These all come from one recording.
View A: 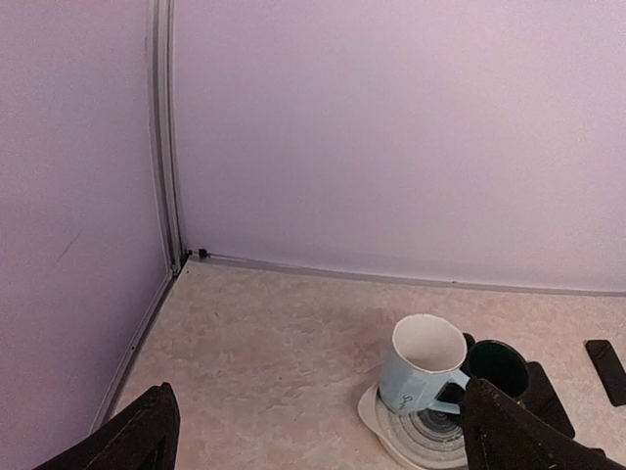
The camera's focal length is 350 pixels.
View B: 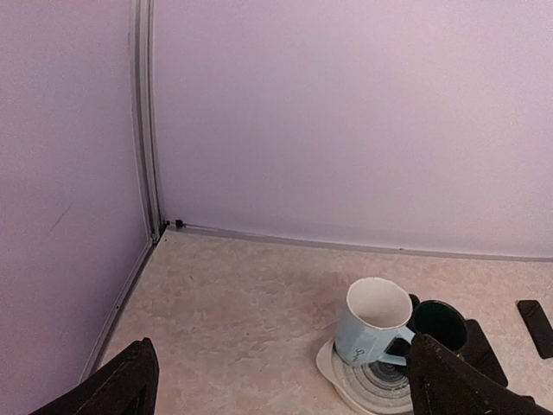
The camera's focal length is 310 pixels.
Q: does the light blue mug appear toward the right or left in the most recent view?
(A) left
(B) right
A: (B) right
